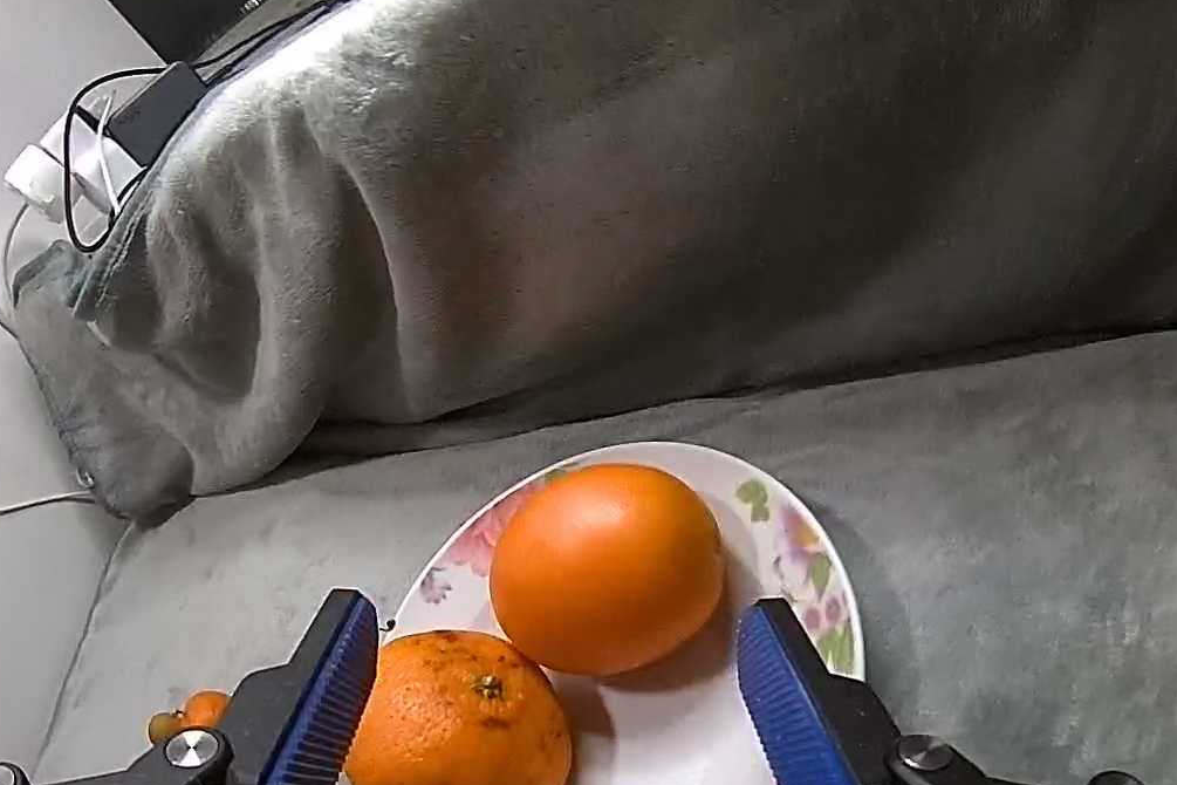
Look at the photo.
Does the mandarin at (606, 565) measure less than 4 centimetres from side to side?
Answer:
No
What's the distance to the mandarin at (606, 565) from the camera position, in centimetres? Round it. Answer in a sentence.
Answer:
The range from the camera to the mandarin at (606, 565) is 19 centimetres.
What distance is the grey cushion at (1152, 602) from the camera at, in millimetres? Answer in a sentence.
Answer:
In this image, the depth of the grey cushion at (1152, 602) is roughly 149 millimetres.
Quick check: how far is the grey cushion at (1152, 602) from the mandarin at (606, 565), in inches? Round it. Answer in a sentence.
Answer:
The vector from the grey cushion at (1152, 602) to the mandarin at (606, 565) has a length of 6 inches.
